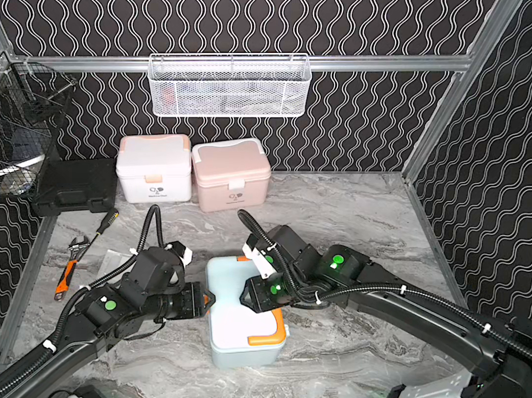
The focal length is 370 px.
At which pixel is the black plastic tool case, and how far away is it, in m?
(68, 186), 1.132 m
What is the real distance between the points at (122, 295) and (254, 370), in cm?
41.5
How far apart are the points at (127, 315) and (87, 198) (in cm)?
64.0
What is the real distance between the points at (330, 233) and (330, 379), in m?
0.412
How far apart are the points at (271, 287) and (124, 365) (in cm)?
42.9
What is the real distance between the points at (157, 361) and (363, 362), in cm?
48.0
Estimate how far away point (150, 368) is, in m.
0.844
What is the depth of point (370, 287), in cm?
48.5
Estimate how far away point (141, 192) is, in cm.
110.3
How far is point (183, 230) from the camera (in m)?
1.087
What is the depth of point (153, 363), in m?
0.853
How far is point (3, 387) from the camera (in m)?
0.429
